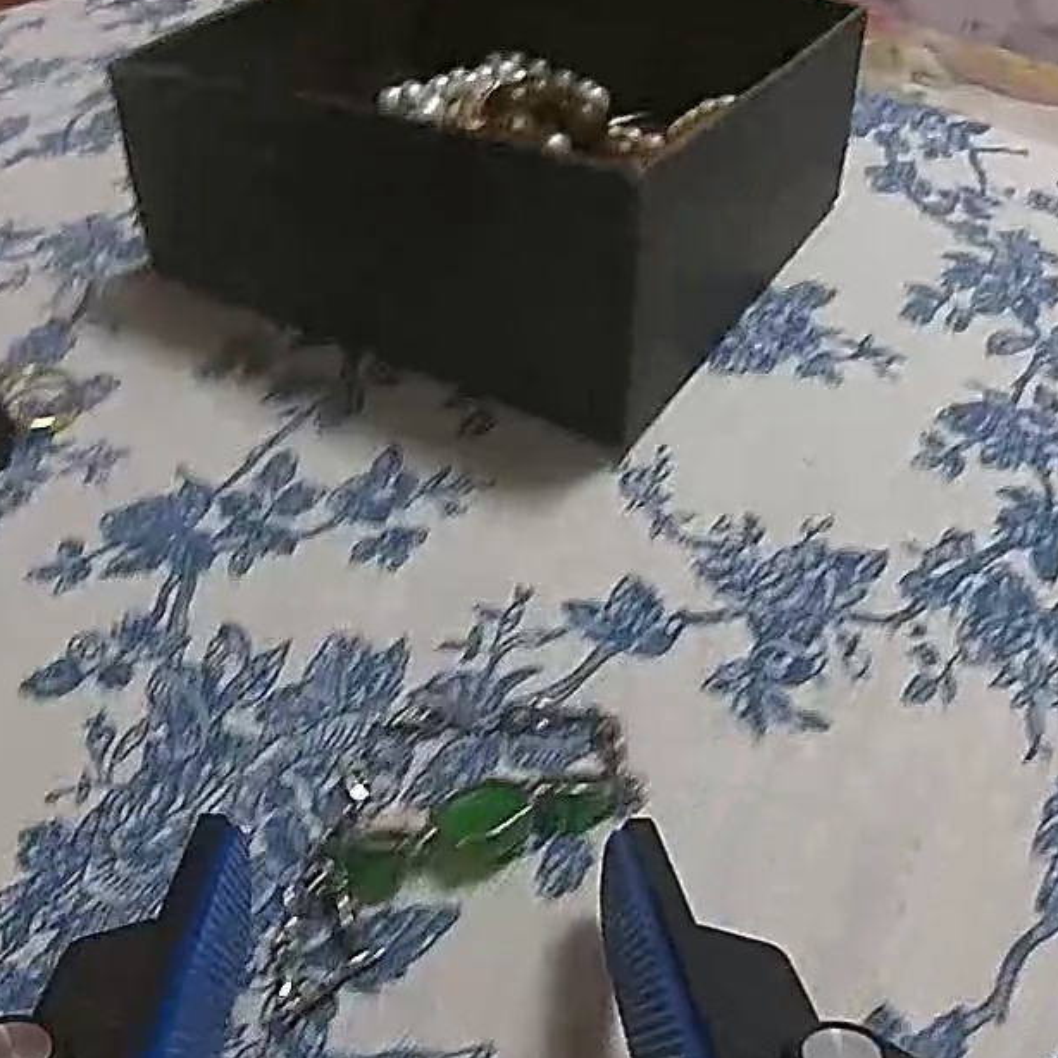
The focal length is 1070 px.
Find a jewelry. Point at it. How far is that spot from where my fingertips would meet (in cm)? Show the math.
Where the fingertips would meet: at (434, 879), depth ≈ 12.9 cm
Jewelry: at (378, 843), depth ≈ 14.3 cm
Forward = object depth - fingertip depth = 14.3 - 12.9 = 1.4 cm
Right of the fingertips ≈ -0.8 cm
Down from the fingertips ≈ -0.1 cm
Total distance = √(forward² + right² + down²) = √(1.4² + (-0.8)² + (-0.1)²) = 1.6 cm
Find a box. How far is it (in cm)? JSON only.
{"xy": [569, 292], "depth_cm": 17.2}
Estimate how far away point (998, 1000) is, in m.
0.12
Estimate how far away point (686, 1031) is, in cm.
8.1
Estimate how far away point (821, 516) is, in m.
0.18
